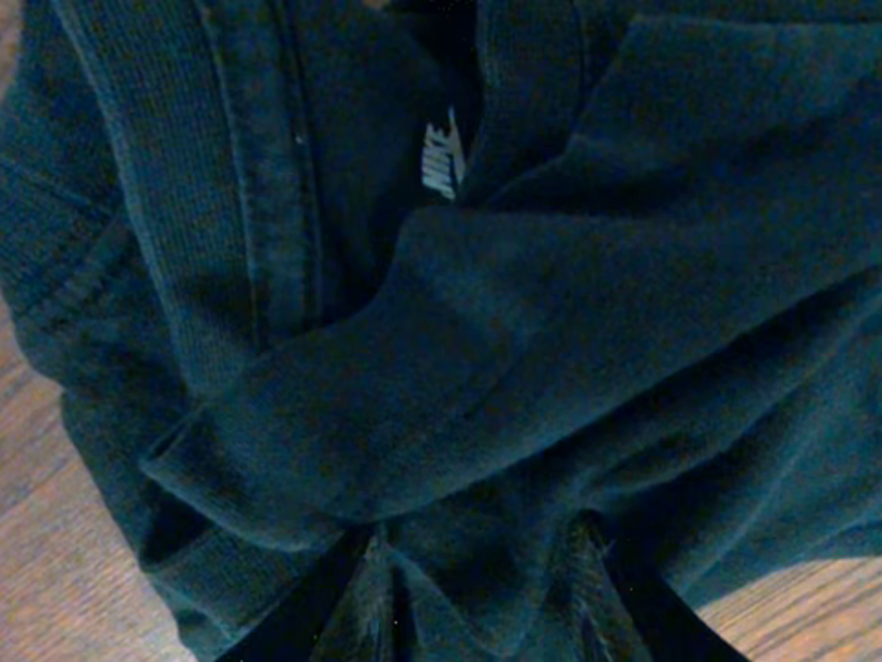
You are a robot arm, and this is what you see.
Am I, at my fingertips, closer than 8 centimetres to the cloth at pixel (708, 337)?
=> yes
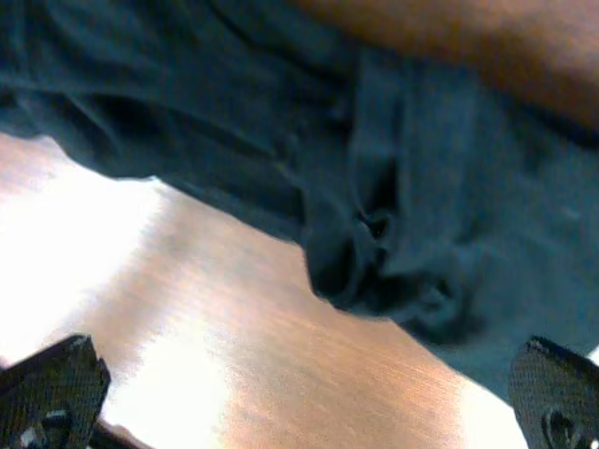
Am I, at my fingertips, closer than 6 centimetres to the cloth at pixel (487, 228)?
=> no
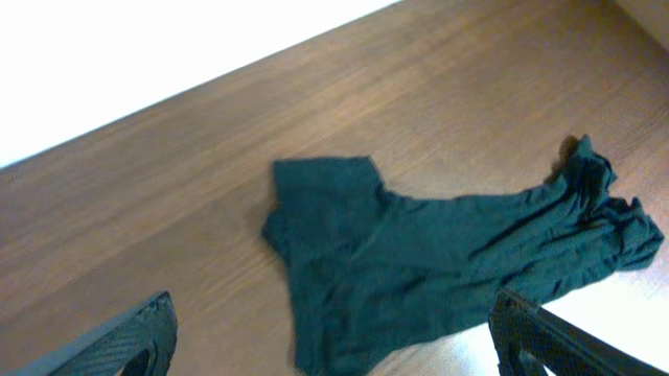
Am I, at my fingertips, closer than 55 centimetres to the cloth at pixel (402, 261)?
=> yes
